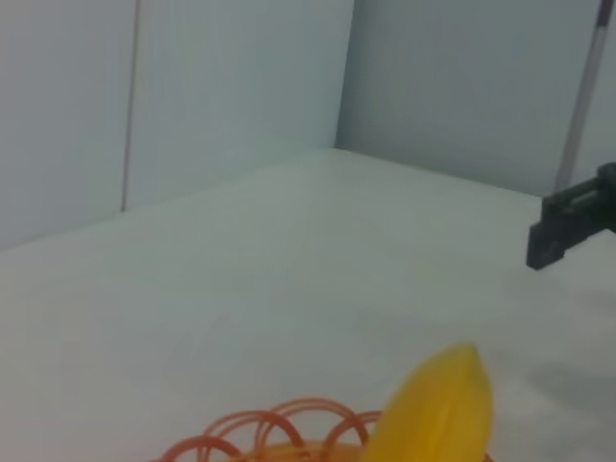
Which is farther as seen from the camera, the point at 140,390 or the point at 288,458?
the point at 140,390

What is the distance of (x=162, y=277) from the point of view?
1.976ft

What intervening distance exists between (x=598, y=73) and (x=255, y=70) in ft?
1.135

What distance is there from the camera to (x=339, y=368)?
0.514 m

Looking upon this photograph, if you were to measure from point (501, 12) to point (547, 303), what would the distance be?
0.415m

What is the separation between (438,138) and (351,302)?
0.455 metres

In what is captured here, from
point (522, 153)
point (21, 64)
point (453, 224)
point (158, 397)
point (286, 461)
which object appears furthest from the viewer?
point (522, 153)

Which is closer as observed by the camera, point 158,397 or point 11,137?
point 158,397

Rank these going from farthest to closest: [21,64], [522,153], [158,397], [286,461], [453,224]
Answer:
[522,153]
[453,224]
[21,64]
[158,397]
[286,461]

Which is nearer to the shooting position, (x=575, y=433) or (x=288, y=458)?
(x=288, y=458)

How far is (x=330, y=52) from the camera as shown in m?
0.983

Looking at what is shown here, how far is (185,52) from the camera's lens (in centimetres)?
73.6

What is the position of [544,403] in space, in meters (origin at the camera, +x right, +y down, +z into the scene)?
(0.126, 0.092, 0.512)

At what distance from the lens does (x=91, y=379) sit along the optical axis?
0.464 metres

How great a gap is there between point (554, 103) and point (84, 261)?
553 millimetres

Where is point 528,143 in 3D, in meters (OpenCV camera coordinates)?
(0.229, -0.092, 0.980)

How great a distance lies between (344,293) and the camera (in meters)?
0.620

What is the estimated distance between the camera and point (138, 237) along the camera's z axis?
667mm

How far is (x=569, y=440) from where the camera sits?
0.478 metres

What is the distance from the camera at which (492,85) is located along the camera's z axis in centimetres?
98.4

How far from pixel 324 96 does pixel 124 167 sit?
0.351m

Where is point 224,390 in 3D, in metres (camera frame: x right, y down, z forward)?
(-0.043, 0.081, 0.473)

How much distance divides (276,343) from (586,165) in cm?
53.8
